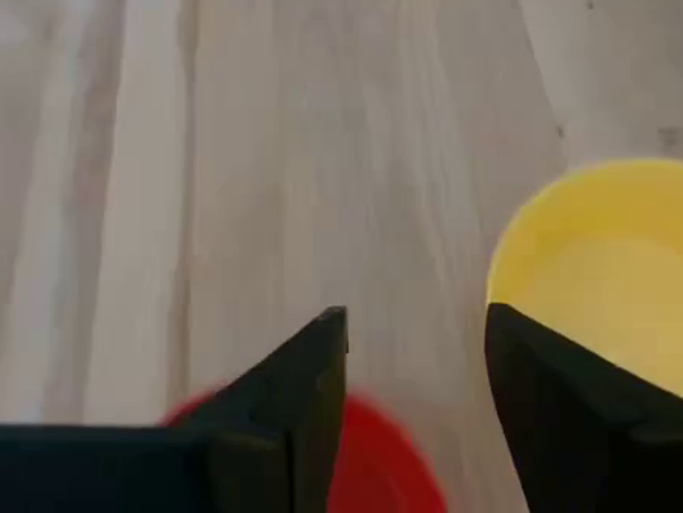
Query: Estimate how much forward motion is left before the fingertips draw level with the yellow mini bowl at (654, 291).
Result: 3 inches
Query: Could you work out how far sideways the hand needs to shift to line up with the yellow mini bowl at (654, 291)?
Result: 4 inches to the right
